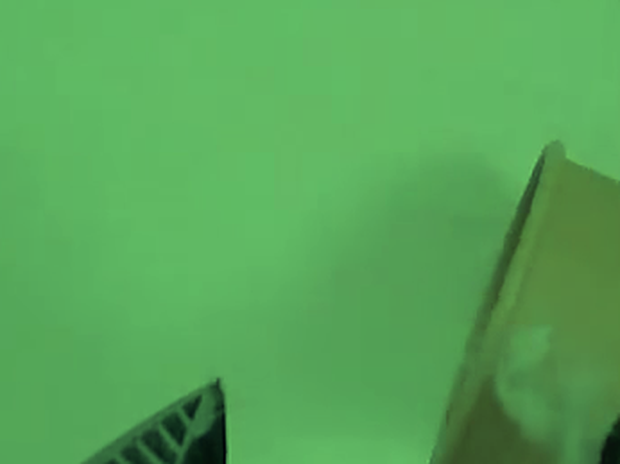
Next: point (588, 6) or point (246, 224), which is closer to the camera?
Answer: point (588, 6)
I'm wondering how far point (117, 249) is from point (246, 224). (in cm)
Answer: 4.2 centimeters
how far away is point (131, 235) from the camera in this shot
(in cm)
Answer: 23.5 centimeters
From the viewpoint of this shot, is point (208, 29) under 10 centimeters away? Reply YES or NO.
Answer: NO
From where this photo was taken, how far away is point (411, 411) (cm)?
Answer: 21.5 centimeters
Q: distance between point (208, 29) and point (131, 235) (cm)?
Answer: 6.3 centimeters
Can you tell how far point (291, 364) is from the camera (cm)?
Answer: 22.4 centimeters
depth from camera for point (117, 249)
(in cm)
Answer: 23.7 centimeters
